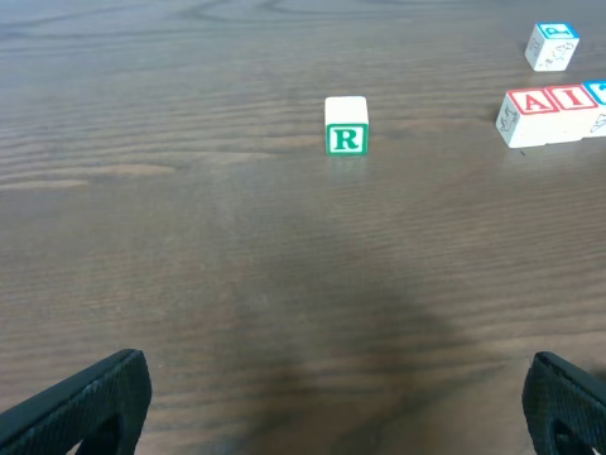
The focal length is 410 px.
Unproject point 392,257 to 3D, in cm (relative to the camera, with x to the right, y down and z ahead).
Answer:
(5.4, 1.8, 24.6)

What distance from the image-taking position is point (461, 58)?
374mm

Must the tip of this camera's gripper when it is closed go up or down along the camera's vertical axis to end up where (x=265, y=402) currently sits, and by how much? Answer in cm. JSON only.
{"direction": "down", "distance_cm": 5.1}

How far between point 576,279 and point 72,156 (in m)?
0.358

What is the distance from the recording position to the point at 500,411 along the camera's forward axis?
0.616 feet

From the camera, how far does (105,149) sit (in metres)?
0.326

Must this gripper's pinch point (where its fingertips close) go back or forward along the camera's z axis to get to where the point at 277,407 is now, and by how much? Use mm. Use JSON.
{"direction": "forward", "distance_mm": 104}

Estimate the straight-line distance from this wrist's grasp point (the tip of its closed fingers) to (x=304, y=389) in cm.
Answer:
11.8

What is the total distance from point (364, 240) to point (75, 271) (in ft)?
0.582

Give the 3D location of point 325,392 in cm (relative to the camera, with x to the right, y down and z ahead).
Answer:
(1.1, 8.1, 20.1)

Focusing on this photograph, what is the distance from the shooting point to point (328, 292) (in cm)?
23.5

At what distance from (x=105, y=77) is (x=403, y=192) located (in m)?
0.298

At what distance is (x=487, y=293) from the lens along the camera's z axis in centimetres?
22.5

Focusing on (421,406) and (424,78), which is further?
(424,78)

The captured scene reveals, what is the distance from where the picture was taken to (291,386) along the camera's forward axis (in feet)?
0.671

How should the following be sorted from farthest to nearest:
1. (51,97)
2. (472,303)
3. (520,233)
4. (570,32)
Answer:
1. (51,97)
2. (570,32)
3. (520,233)
4. (472,303)

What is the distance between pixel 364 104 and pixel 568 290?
0.585 feet

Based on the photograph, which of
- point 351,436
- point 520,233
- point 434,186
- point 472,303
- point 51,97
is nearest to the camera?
point 351,436

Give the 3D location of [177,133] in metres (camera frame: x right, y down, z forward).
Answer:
(-0.099, -0.075, 0.332)

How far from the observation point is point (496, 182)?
0.276 m

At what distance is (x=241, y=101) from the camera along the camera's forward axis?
1.160 feet

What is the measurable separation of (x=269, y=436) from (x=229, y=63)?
0.326 meters

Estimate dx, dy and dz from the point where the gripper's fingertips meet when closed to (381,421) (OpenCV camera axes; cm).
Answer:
(3.1, 5.8, 9.6)

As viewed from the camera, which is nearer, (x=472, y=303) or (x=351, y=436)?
(x=351, y=436)

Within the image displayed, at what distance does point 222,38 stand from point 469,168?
11.20 inches

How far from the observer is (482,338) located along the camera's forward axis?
210 millimetres

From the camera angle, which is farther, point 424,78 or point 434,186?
point 424,78
